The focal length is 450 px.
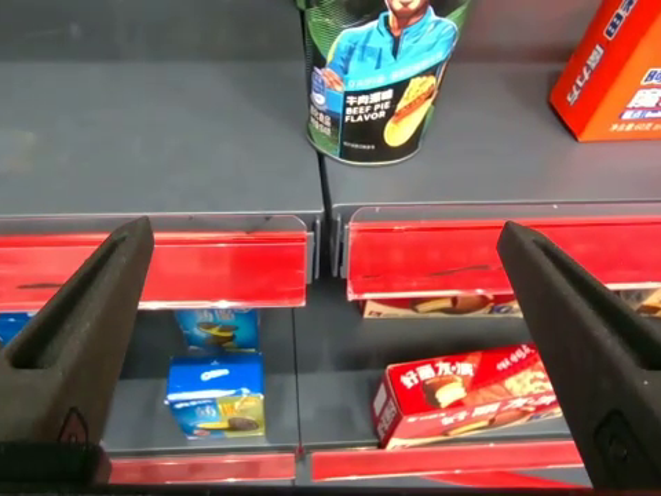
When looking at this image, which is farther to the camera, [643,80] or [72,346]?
[643,80]

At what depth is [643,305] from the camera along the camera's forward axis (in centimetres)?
61.5

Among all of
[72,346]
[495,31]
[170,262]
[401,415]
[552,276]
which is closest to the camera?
[72,346]

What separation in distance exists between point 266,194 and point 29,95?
0.166 metres

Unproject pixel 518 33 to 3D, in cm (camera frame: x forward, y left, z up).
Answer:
(31.7, -12.8, 14.7)

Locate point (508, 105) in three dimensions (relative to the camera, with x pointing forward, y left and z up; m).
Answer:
(0.273, -0.105, 0.084)

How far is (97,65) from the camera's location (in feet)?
0.915

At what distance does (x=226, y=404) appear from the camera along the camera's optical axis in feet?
1.442

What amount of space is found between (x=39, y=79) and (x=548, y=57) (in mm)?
328

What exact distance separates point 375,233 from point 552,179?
99 mm

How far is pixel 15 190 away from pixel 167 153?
0.075 metres

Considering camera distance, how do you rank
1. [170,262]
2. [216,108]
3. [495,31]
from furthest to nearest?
1. [495,31]
2. [216,108]
3. [170,262]

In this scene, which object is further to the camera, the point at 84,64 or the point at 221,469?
the point at 221,469

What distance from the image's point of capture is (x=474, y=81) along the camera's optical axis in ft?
0.941

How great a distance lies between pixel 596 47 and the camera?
0.776ft

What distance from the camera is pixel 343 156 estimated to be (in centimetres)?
22.9

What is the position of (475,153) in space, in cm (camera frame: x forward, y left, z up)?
(24.4, -7.6, 5.0)

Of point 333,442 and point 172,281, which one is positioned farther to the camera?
point 333,442

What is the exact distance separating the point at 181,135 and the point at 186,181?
3.7cm

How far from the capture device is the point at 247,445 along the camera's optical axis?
51.1 cm

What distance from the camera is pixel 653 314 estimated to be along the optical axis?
2.057 ft

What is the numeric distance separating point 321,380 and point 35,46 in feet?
1.480

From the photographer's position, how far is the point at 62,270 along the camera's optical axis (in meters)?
0.202
